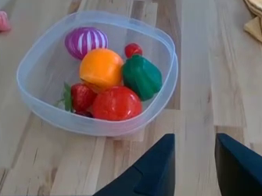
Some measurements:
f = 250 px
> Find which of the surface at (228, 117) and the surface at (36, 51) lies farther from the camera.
The surface at (36, 51)
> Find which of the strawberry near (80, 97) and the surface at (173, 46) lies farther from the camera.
The surface at (173, 46)
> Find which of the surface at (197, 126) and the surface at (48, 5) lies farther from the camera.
The surface at (48, 5)
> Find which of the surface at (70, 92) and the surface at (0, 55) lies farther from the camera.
The surface at (0, 55)
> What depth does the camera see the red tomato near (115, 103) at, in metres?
0.282 metres
